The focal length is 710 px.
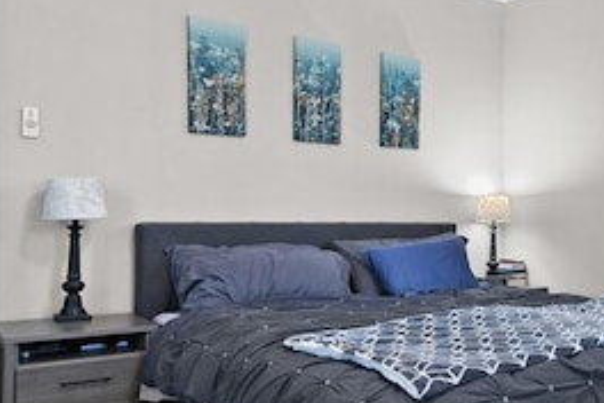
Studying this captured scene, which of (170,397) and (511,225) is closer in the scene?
(170,397)

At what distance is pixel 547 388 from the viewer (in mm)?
2005

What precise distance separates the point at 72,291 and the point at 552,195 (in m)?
3.07

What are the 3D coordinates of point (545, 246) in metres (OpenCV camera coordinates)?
(1.75, 0.32, 4.84)

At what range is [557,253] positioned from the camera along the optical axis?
474 cm

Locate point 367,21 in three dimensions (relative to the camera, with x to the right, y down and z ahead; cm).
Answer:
(45, -117, 468)

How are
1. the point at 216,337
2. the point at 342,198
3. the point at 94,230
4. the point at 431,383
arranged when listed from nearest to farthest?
1. the point at 431,383
2. the point at 216,337
3. the point at 94,230
4. the point at 342,198

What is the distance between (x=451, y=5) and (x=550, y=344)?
3.41 metres

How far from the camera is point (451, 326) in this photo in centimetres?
264

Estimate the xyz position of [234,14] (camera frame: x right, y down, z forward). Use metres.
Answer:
(-0.34, -1.05, 4.24)

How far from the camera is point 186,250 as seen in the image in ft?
12.5

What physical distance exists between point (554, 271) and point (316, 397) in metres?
3.24

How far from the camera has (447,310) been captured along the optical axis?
315cm

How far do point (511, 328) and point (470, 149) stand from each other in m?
2.74

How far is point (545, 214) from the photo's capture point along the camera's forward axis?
4830 mm

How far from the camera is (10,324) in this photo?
3.49 meters

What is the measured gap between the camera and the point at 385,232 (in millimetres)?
4582

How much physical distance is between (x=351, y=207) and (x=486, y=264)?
124 cm

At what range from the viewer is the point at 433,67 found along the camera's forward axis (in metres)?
4.95

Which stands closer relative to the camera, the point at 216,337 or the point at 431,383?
the point at 431,383

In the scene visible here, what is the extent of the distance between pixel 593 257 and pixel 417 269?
137cm

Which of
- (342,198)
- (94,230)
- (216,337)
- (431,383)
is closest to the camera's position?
(431,383)
